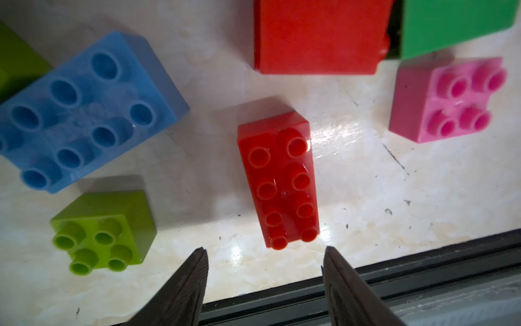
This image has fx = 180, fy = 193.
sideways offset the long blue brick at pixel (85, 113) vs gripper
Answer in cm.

My estimate is 6.3cm left.

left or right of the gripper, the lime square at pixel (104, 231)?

left

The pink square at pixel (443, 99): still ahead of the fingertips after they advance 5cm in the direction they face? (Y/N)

N.

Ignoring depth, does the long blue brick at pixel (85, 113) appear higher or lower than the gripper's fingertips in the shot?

The long blue brick at pixel (85, 113) is higher in the shot.

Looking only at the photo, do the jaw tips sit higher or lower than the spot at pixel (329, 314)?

The jaw tips are higher in the photo.

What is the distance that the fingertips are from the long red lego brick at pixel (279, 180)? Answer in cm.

Approximately 4.2cm.

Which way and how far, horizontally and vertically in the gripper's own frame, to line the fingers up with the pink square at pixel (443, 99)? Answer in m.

Go 0.081m right and 0.073m up.

